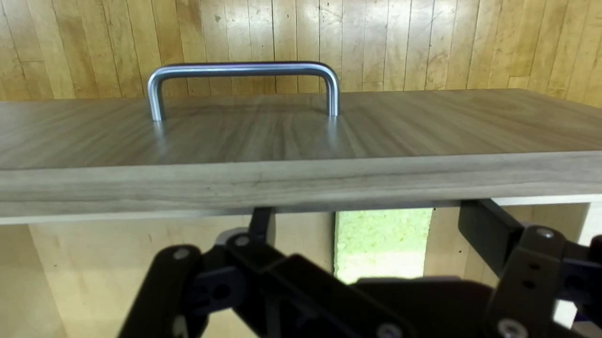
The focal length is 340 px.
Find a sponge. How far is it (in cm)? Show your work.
Pixel: (383, 244)
Endpoints: (334, 247), (426, 243)
Size in the image = √((426 − 334)² + (247 − 243)²) = 92 px
Actual size ≈ 6.8 cm
Depth = focal length × actual size ÷ size in the image = 340 × 6.8 ÷ 92 = 25.1 cm
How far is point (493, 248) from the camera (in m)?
0.13
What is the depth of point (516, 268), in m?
0.09
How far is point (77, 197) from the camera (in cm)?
14.0
